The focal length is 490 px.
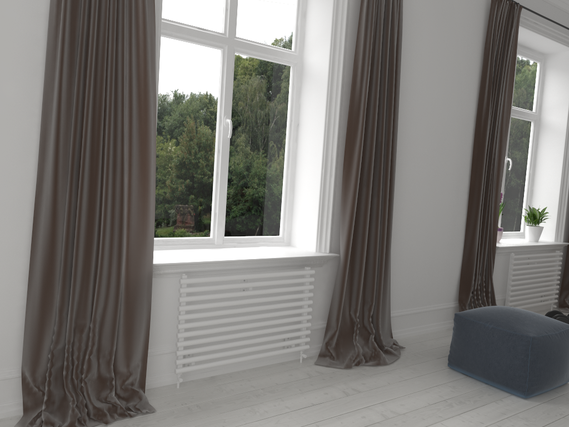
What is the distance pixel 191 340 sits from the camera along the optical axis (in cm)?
261

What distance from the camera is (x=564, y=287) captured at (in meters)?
5.03

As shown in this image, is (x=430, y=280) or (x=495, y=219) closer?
(x=430, y=280)

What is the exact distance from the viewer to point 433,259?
3.89m

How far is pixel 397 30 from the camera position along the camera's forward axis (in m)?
3.26

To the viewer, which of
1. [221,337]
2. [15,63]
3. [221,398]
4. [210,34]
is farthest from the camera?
[210,34]

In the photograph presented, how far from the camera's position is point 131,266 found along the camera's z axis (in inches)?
91.7

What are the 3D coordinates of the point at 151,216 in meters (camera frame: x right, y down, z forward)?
(-0.65, 0.01, 2.39)

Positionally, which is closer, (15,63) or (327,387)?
(15,63)

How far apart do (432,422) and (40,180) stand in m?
2.17

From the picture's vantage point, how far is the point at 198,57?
9.72 ft

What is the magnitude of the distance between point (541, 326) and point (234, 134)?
2179 mm

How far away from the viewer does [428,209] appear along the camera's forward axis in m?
3.79

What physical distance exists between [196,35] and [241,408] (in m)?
2.09

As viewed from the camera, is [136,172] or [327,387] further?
[327,387]

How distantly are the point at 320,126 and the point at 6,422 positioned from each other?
2.32 meters

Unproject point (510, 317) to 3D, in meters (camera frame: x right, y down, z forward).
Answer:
(1.36, 0.62, 2.96)

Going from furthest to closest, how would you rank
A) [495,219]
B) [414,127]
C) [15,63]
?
[495,219] > [414,127] > [15,63]

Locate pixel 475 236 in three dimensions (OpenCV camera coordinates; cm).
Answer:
(157, 19, 404)

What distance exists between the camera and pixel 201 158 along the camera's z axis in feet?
9.98

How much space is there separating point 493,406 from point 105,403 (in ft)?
6.52

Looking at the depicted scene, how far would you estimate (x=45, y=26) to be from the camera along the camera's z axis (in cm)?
216

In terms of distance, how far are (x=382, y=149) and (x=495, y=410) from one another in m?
1.65
